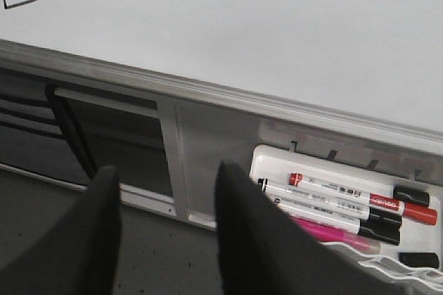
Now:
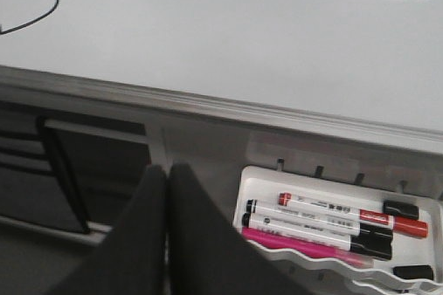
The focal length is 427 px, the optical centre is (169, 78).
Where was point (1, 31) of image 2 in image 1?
[6, 6]
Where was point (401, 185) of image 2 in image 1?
[414, 173]
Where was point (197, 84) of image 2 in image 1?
[214, 73]
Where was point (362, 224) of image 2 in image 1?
[372, 209]
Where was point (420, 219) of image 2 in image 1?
[430, 206]
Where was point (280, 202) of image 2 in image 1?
[291, 183]
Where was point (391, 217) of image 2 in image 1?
[401, 203]
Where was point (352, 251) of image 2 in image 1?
[360, 235]
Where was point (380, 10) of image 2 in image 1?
[421, 8]
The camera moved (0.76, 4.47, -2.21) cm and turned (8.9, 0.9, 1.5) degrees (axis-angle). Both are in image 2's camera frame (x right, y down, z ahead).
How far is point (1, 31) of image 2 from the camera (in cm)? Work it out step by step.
Same point in image 1: (6, 6)
Lens distortion: small
With the camera's turn undone = (6, 6) rotated by (-8.9, -0.9, -1.5) degrees = (0, 77)
Disparity in y = 77 − 31 = 46 px
Pixels from centre = 77 − 78 = -1 px
Depth = (focal length × move down − pixels from centre × move ahead) / disparity = (427 × 4.47 − (-1) × (-2.21)) / 46 = (1908.69 − 2.21) / 46 = 1906.48 / 46 = 41.4 cm
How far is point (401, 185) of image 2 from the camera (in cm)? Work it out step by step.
Same point in image 1: (414, 173)
Lens distortion: small
With the camera's turn undone = (414, 173) rotated by (-8.9, -0.9, -1.5) degrees = (420, 238)
Disparity in y = 238 − 185 = 53 px
Pixels from centre = 238 − 78 = 160 px
Depth = (focal length × move down − pixels from centre × move ahead) / disparity = (427 × 4.47 − 160 × (-2.21)) / 53 = (1908.69 − (-353.6)) / 53 = 2262.29 / 53 = 42.7 cm
